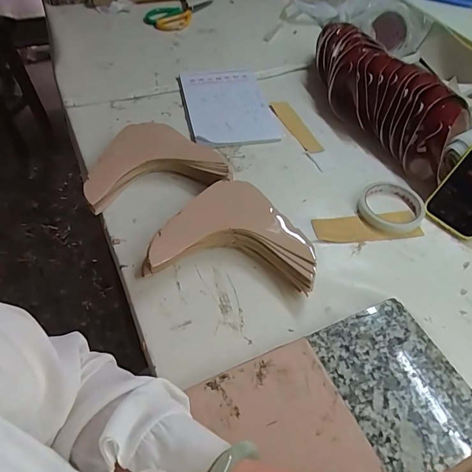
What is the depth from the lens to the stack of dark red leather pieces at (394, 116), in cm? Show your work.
Edge pixels: (317, 39), (446, 147)
True size across the view ≈ 28.7 cm
Apparent size = √((446 - 317)² + (147 - 39)²) = 168 px
Focal length ≈ 400 px
Depth = focal length × true size / apparent size = 400 × 28.7 / 168 = 68.3 cm
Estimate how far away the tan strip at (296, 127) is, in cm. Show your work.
Edge pixels: (276, 102), (317, 152)
True size across the view ≈ 11.2 cm
Apparent size = √((317 - 276)² + (152 - 102)²) = 65 px
Depth = focal length × true size / apparent size = 400 × 11.2 / 65 = 68.9 cm
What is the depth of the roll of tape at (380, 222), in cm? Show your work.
Edge pixels: (357, 207), (424, 208)
True size across the view ≈ 9.7 cm
Apparent size = √((424 - 357)² + (208 - 207)²) = 67 px
Depth = focal length × true size / apparent size = 400 × 9.7 / 67 = 57.9 cm
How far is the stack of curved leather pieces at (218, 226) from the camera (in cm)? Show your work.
Edge pixels: (148, 246), (316, 266)
True size across the view ≈ 21.7 cm
Apparent size = √((316 - 148)² + (266 - 246)²) = 169 px
Depth = focal length × true size / apparent size = 400 × 21.7 / 169 = 51.4 cm
